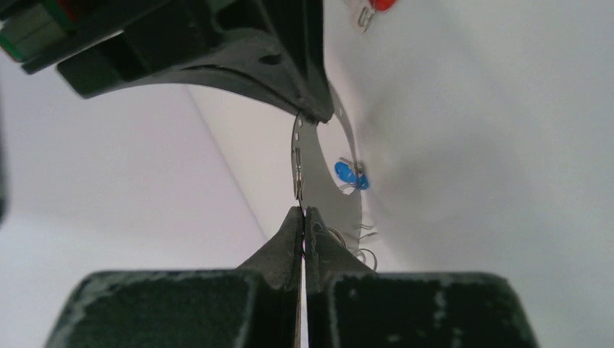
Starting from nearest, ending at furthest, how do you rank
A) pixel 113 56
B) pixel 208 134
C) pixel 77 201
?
pixel 113 56
pixel 77 201
pixel 208 134

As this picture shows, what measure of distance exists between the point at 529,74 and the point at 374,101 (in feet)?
0.36

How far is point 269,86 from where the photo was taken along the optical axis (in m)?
0.13

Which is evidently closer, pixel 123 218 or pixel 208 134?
pixel 123 218

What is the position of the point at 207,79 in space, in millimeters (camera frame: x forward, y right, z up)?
(114, -37, 35)

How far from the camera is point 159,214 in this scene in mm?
637

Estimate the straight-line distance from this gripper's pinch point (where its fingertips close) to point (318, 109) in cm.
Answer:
5.3

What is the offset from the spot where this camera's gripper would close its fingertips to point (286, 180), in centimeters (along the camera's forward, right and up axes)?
(31.7, -3.2, 0.9)

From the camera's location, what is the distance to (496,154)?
0.18 metres

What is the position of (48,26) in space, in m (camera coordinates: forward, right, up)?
(0.071, -0.060, 0.034)

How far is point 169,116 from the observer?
2.364 feet

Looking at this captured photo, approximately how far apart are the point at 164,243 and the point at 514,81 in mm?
635

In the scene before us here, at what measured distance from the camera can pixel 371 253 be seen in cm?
34.2

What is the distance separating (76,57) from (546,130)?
0.19 meters

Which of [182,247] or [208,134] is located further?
[208,134]

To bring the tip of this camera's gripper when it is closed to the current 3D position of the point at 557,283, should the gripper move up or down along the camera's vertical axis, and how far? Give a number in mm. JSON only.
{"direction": "down", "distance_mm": 46}

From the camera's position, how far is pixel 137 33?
6.7cm

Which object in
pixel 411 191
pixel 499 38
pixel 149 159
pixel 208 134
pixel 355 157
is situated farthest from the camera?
pixel 208 134

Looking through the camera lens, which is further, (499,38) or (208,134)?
(208,134)

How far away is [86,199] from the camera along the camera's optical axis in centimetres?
60.5

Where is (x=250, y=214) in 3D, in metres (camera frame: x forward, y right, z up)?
(0.695, -0.130, -0.087)

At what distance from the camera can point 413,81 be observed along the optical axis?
0.684 feet

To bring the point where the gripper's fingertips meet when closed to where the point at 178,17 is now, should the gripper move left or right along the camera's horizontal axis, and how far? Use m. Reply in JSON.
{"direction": "left", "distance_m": 0.025}

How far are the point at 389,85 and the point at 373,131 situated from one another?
45 mm

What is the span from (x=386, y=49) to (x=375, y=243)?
19.4 centimetres

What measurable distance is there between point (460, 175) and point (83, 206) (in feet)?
2.20

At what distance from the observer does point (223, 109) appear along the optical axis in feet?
1.92
